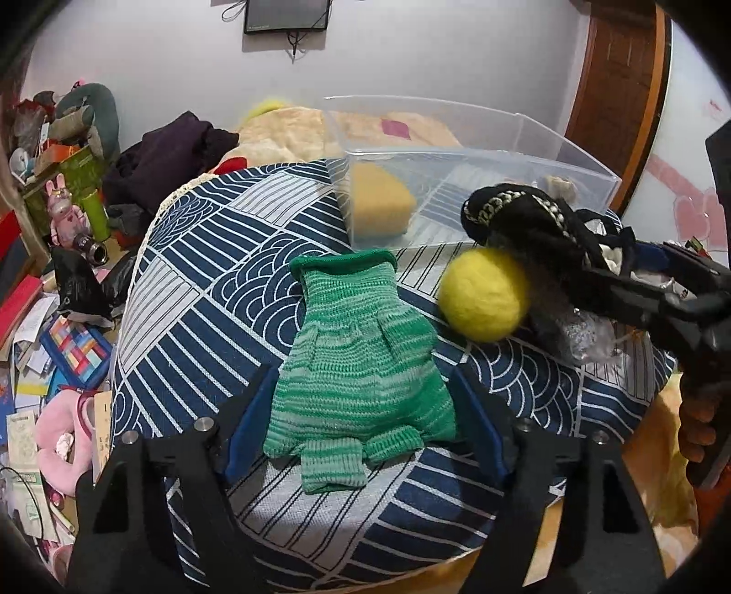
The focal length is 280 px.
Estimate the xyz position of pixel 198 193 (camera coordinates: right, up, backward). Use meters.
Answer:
(-0.170, 0.104, -0.236)

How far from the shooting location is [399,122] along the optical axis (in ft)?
0.820

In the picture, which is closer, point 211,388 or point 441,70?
point 211,388

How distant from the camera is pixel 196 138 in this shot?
1.501 feet

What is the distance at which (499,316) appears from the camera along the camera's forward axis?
0.385 ft

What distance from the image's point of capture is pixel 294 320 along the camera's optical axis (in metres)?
0.143

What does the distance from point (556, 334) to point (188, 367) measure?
0.191m

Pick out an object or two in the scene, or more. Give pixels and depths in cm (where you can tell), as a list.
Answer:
- yellow sponge (379, 201): 14.9 cm
- green knit glove (361, 365): 10.2 cm
- beige blanket (283, 132): 59.9 cm
- blue patterned round table (206, 283): 15.7 cm
- pink plush (55, 434)
- wooden door (612, 91)

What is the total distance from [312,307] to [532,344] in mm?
120

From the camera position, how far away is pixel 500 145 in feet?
0.949

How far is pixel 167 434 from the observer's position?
9.4 cm

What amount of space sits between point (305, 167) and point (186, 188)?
160 millimetres

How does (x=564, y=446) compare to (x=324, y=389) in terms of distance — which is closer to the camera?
(x=564, y=446)

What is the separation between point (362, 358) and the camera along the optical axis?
0.340 ft

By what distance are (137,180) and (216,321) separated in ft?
1.828

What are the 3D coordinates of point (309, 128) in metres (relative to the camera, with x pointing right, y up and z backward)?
(-0.145, 0.424, -0.614)

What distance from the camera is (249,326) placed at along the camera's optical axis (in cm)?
13.9

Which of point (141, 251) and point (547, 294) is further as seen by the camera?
point (141, 251)
